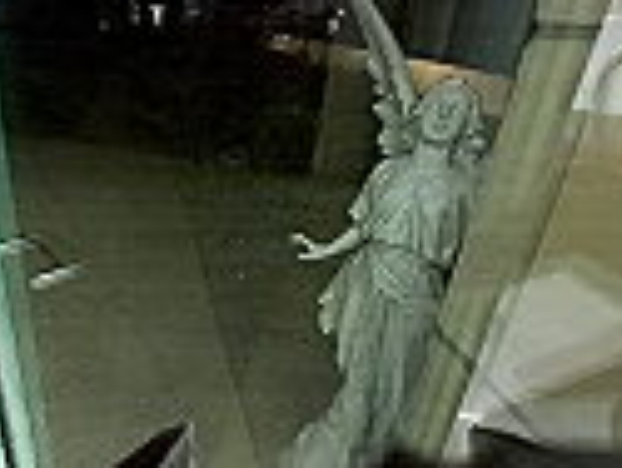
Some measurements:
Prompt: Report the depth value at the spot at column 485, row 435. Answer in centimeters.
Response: 10.0 cm

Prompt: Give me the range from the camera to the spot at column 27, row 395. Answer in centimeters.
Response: 92.0 cm

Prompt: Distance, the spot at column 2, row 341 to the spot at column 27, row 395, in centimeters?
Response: 20.2 cm

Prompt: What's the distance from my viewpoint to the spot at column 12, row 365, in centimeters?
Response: 84.8 cm

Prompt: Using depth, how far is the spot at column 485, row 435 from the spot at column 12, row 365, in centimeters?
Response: 100.5 cm

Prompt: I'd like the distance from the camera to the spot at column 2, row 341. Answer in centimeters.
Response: 79.0 cm

